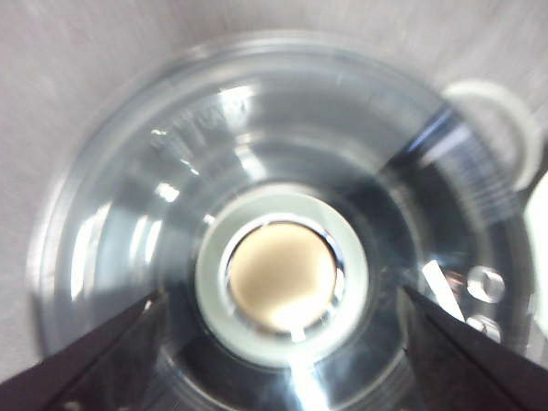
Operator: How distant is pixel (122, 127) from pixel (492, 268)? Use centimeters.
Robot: 20.0 centimeters
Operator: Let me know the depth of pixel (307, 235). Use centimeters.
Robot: 15.2 centimeters
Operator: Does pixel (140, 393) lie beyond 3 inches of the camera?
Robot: Yep
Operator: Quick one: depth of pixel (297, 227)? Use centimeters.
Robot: 15.3 centimeters
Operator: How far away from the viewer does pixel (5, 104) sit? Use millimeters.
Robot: 372 millimeters
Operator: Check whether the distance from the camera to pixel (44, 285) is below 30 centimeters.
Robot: Yep
